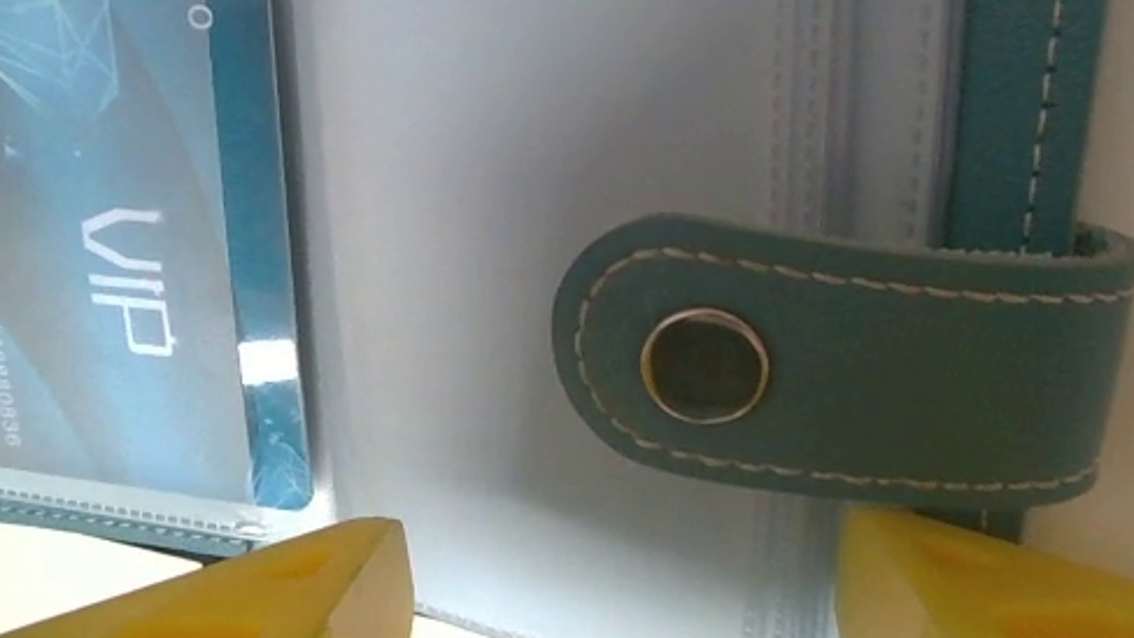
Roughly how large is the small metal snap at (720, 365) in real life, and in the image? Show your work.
True size ≈ 1.0 cm
Opposite edges: (641, 365), (767, 365)
Apparent size = 767 - 641 = 126 px
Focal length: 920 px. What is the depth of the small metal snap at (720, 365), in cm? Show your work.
Distance = focal length × true size / apparent size = 920 × 1.0 / 126 = 7.3 cm
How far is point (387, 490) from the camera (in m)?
0.113
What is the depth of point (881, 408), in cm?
7.3
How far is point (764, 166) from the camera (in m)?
0.083
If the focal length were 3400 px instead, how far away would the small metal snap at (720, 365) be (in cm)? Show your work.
Distance = focal length × true size / apparent size = 3400 × 1.0 / 126 = 27.0 cm
